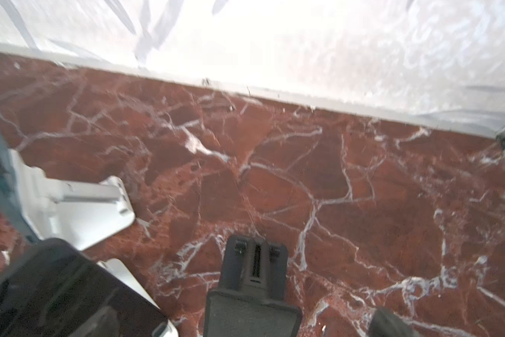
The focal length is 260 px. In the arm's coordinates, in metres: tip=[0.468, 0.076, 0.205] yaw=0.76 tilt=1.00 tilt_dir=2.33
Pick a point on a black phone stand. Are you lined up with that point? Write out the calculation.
Black phone stand: at (251, 323)
Going straight down, the gripper lands at: (240, 328)
Error right in the picture ≈ 0.008 m
Error up in the picture ≈ 0.002 m
Picture right, in the arm's axes = (cos(yaw), sin(yaw)) = (cos(0.76), sin(0.76)) = (0.725, 0.689)
Picture up, in the arm's axes = (-sin(yaw), cos(yaw)) = (-0.689, 0.725)
Move = error right × picture right + error up × picture up = 0.008 × (0.725, 0.689) + 0.002 × (-0.689, 0.725) = (0.004, 0.007) m
Target = tip + move = (0.468, 0.076) + (0.004, 0.007) = (0.472, 0.083) m
Distance to move = √(0.004² + 0.007²) = 0.008 m
Lined up (within 0.02 m)? 0.008 < 0.02, so yes
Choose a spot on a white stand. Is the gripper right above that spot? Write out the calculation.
White stand: at (80, 213)
Going straight down, the gripper lands at: (240, 328)
Error right in the picture ≈ -0.187 m
Error up in the picture ≈ 0.108 m
Picture right, in the arm's axes = (cos(yaw), sin(yaw)) = (cos(0.76), sin(0.76)) = (0.725, 0.689)
Picture up, in the arm's axes = (-sin(yaw), cos(yaw)) = (-0.689, 0.725)
Move = error right × picture right + error up × picture up = -0.187 × (0.725, 0.689) + 0.108 × (-0.689, 0.725) = (-0.210, -0.051) m
Target = tip + move = (0.468, 0.076) + (-0.210, -0.051) = (0.258, 0.025) m
Distance to move = √((-0.210)² + (-0.051)²) = 0.216 m
Lined up (within 0.02 m)? 0.216 ≥ 0.02, so no
